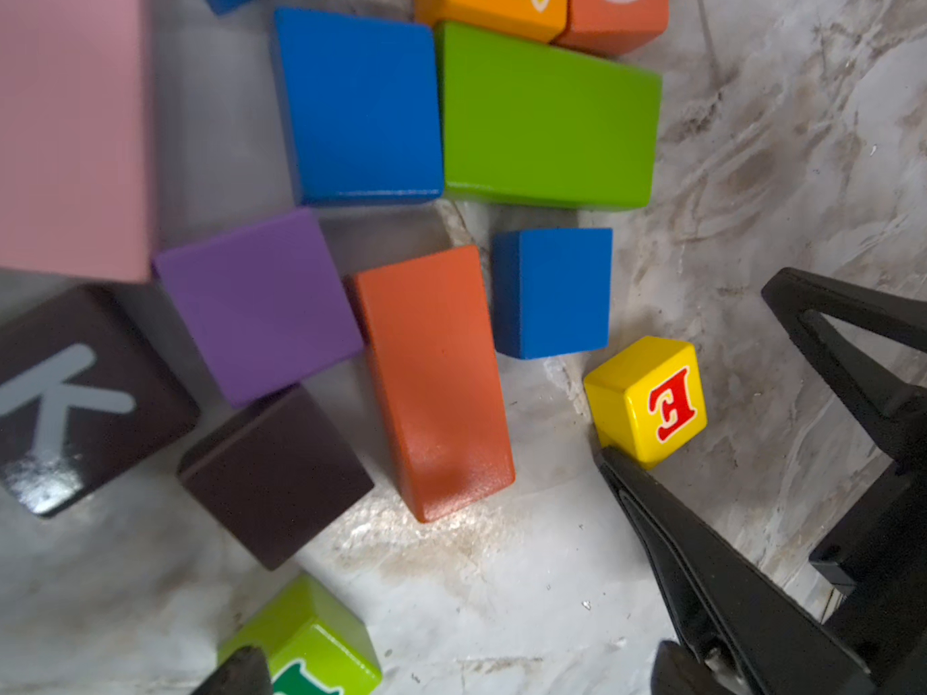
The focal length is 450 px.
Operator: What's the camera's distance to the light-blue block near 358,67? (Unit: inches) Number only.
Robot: 3
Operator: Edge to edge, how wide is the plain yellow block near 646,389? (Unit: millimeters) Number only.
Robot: 34
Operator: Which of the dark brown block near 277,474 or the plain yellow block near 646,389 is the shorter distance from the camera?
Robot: dark brown block
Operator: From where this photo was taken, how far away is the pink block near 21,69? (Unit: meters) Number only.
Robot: 0.07
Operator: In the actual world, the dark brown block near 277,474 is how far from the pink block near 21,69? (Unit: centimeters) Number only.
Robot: 7
